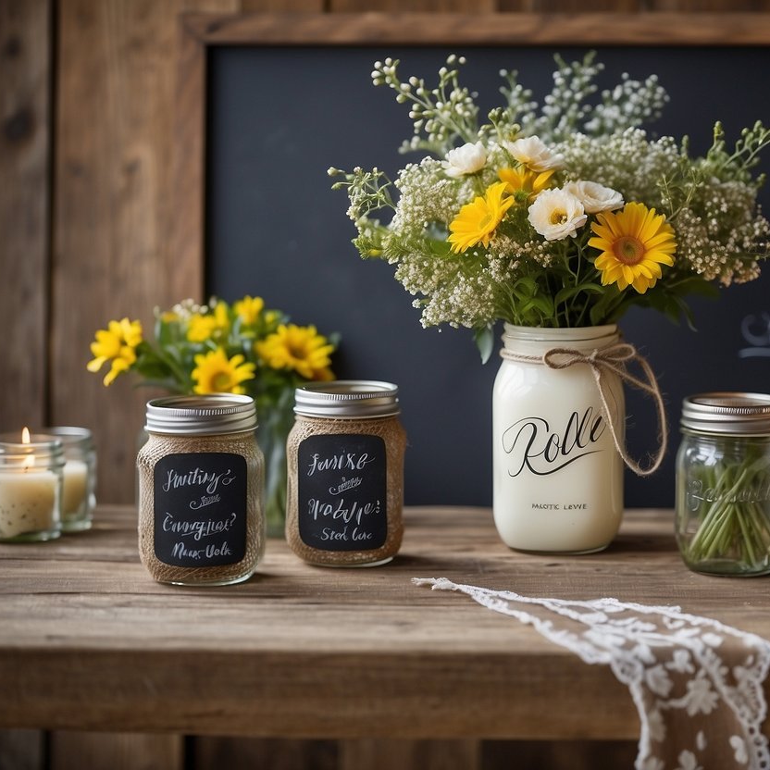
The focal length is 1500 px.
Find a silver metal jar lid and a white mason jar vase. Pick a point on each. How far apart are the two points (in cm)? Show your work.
Silver metal jar lid: at (737, 413), depth ≈ 110.3 cm
White mason jar vase: at (556, 443), depth ≈ 115.6 cm
Offset across the image ≈ 13.5 cm
Depth offset = 115.6 - 110.3 = 5.3 cm
Straight-line distance = sqrt(offset across the image^2 + depth offset^2) = sqrt(13.5^2 + 5.3^2) = 14.5 cm
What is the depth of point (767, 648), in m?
0.97
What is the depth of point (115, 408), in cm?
140.1
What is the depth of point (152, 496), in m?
1.08
